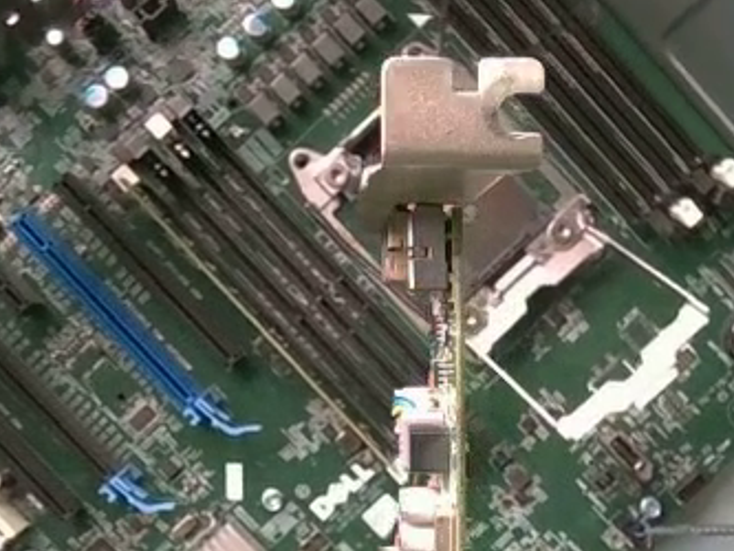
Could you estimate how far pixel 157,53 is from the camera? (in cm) 32.1 centimetres
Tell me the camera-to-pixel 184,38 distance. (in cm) 32.2 centimetres
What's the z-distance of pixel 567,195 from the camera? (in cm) 32.1 centimetres
